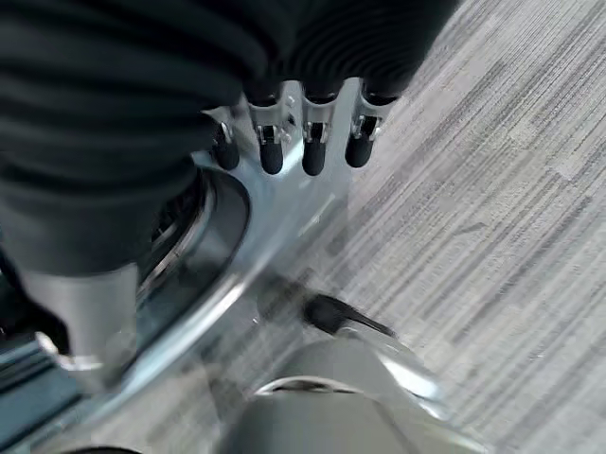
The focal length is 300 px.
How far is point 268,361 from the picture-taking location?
609 millimetres

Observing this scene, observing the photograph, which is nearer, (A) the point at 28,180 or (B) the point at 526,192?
(A) the point at 28,180

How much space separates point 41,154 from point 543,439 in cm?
79.5

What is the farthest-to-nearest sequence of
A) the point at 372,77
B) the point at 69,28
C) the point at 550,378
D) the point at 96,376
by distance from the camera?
1. the point at 550,378
2. the point at 96,376
3. the point at 372,77
4. the point at 69,28

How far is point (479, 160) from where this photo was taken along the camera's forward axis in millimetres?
569

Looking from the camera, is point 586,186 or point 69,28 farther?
point 586,186

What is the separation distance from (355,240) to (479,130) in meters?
0.316

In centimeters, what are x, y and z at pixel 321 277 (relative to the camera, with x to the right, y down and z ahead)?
(6.8, 7.3, 60.3)

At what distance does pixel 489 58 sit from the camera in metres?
0.578

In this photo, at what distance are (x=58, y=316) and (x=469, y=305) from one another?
625 millimetres

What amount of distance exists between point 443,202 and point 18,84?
63.3 centimetres

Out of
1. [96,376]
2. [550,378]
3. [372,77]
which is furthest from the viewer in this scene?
[550,378]

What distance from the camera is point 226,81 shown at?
0.194 feet

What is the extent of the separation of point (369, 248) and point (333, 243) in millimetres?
71

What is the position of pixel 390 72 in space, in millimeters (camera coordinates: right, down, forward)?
(27, -45, 80)

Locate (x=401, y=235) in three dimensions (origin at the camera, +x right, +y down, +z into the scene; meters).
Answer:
(0.221, -0.011, 0.582)

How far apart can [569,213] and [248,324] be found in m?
0.645

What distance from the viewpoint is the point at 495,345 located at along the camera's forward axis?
55.0 cm

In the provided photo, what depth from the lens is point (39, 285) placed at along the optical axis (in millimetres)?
99

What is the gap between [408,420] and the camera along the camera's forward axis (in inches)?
5.76

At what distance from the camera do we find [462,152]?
22.60 inches

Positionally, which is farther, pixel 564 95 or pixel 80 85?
pixel 564 95

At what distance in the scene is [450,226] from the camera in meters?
0.571
